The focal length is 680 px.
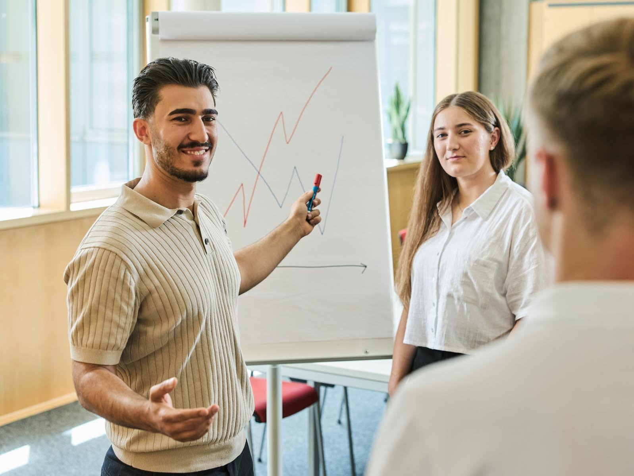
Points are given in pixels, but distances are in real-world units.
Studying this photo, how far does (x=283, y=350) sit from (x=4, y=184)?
7.86 feet

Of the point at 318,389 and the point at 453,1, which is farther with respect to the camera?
the point at 453,1

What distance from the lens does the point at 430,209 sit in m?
2.39

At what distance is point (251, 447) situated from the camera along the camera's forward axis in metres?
2.76

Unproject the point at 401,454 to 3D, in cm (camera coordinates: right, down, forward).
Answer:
(7, 19, 59)

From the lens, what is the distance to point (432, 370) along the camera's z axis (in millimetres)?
620

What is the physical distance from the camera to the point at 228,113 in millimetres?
2338

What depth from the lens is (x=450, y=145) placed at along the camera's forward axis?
2287 mm

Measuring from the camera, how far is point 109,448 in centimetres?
165

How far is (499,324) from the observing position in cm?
211

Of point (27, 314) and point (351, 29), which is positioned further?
point (27, 314)

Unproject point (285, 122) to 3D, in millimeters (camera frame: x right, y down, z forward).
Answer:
(-110, -403, 2373)

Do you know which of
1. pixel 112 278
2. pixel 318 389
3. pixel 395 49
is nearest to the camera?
pixel 112 278

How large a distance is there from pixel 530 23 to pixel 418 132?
1879mm

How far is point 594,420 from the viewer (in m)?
0.55

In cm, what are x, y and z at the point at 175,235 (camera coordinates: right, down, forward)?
(-33, -1, 160)

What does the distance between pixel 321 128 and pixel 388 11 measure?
4911 mm

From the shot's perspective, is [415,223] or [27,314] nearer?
[415,223]

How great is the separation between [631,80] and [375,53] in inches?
76.7

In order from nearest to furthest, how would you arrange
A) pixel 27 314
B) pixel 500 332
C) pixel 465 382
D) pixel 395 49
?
pixel 465 382, pixel 500 332, pixel 27 314, pixel 395 49

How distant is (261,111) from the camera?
2365mm

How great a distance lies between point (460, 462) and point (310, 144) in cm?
188

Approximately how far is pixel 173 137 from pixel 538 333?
122 centimetres
